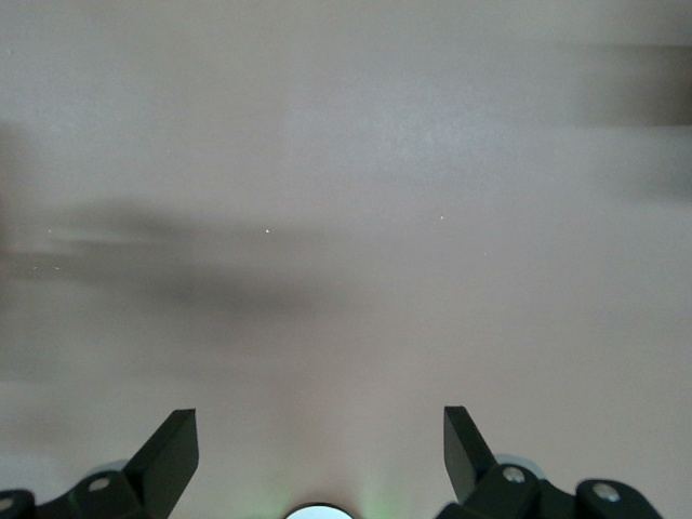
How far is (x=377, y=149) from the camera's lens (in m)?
0.574

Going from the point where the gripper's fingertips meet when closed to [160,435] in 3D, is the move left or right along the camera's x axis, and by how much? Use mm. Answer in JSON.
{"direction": "left", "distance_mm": 48}

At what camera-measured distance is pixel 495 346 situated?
0.633m

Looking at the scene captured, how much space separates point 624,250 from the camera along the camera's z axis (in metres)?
0.600

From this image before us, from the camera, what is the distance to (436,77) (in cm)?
55.2

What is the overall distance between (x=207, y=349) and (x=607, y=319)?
606 millimetres

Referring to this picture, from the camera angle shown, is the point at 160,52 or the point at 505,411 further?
the point at 505,411

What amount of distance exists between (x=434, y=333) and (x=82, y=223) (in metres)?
0.538

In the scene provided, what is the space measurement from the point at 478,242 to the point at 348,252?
0.612 ft

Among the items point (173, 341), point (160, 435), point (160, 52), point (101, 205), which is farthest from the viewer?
point (173, 341)

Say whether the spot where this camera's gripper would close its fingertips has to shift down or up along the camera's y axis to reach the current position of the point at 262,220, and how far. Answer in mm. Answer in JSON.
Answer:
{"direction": "up", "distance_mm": 118}

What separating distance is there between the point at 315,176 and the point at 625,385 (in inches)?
22.57

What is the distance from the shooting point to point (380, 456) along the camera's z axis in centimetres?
67.6

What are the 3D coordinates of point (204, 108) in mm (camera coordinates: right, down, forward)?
(-195, -207, 564)

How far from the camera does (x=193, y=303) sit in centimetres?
62.3

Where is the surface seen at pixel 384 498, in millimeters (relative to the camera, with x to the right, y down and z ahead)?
(60, 397, 694)

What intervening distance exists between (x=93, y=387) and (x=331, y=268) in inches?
16.72

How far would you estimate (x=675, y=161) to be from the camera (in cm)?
57.1

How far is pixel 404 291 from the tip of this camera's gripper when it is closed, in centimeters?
46.2

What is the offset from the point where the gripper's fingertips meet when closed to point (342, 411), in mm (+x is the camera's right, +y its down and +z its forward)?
(1, 177, 495)

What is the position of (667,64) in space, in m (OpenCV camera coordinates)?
(0.419, -0.259, 0.545)

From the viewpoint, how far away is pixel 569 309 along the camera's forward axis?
620 millimetres

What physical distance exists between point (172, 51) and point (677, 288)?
787mm

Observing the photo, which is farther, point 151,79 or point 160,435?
point 151,79

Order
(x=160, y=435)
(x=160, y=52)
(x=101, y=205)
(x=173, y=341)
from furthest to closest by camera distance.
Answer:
(x=173, y=341) → (x=101, y=205) → (x=160, y=52) → (x=160, y=435)

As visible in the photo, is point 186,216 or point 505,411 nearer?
point 186,216

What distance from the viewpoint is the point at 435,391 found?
65.0cm
